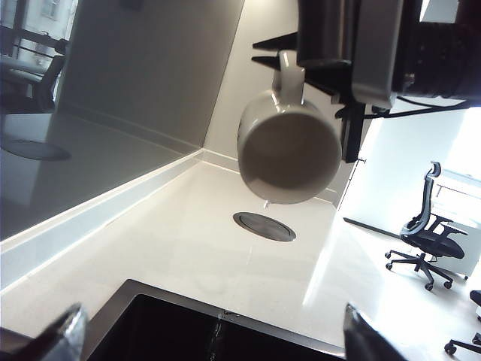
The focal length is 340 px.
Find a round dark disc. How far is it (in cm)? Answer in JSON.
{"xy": [263, 226], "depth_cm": 85.4}
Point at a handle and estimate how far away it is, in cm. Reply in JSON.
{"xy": [289, 70], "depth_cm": 27.8}
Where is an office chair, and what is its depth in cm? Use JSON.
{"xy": [425, 236], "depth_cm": 309.0}
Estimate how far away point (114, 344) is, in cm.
37.8
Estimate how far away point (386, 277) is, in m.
0.770
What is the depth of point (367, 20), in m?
0.188
